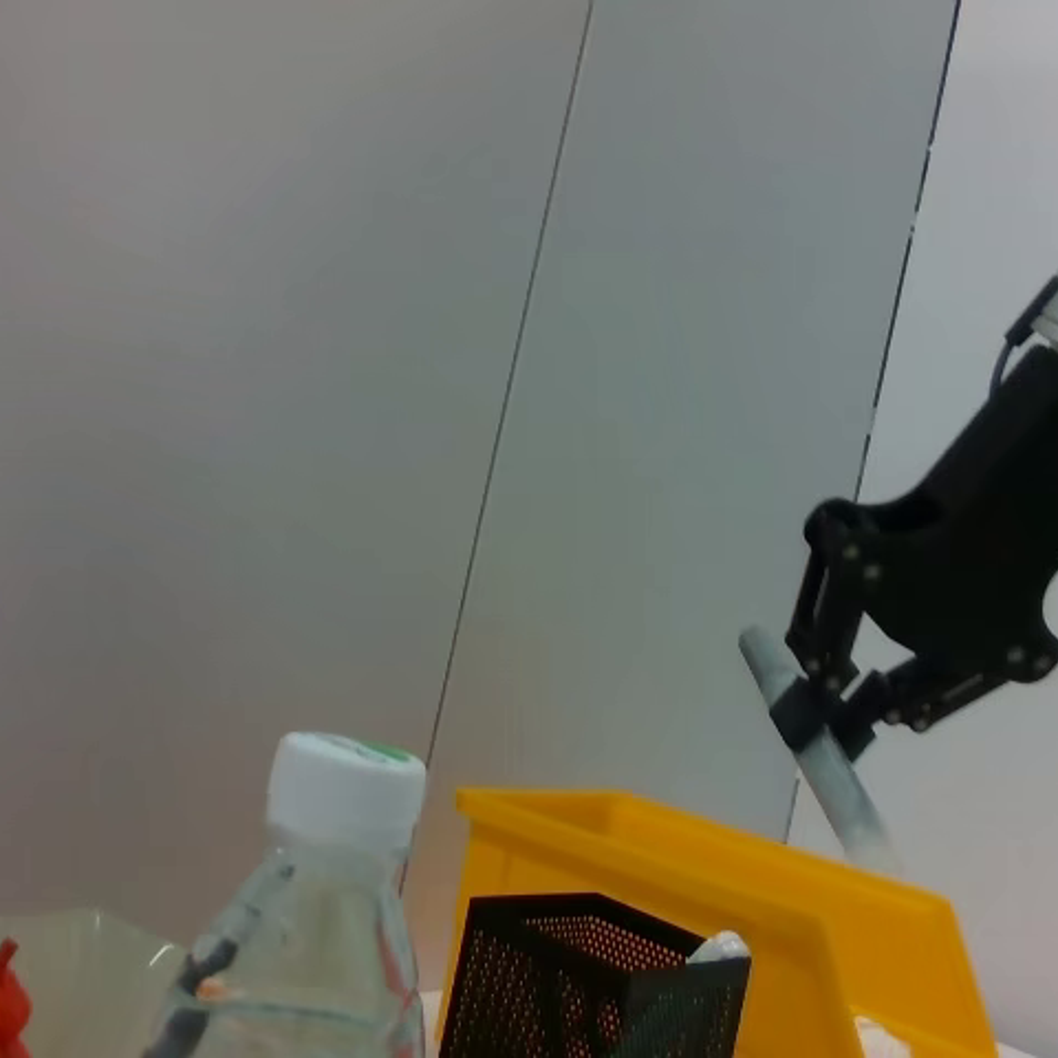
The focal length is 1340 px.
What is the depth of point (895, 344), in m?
0.99
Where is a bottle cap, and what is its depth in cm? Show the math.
Location: (347, 792)
Edge pixels: (272, 777), (419, 806)
Size in pixels = sqrt((419 - 272)^2 + (806 - 777)^2) = 150 px
Actual size: about 3.0 cm
Distance from the camera = focal length * actual size / size in pixels = 1340 * 3.0 / 150 = 26.8 cm
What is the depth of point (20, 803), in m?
0.52
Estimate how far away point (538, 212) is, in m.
0.69
